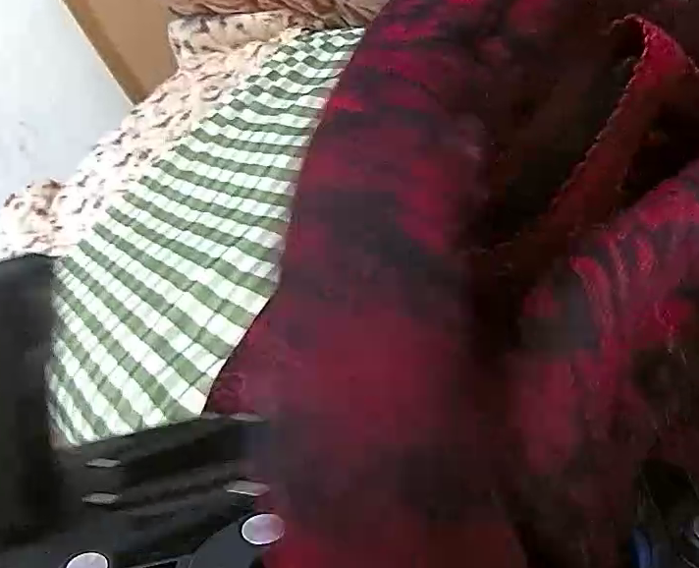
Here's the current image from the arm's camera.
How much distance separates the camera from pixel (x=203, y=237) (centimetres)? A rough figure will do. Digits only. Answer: 59
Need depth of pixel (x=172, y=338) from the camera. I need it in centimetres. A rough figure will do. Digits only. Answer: 49
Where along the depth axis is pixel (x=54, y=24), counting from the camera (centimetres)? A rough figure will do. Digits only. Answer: 167
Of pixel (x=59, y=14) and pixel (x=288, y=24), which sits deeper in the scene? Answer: pixel (x=59, y=14)
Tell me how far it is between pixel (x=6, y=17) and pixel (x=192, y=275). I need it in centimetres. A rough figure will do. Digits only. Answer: 160
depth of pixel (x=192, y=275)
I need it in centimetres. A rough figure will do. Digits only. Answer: 55
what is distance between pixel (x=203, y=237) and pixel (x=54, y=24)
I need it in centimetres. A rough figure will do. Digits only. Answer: 156
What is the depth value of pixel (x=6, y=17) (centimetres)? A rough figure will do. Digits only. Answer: 155
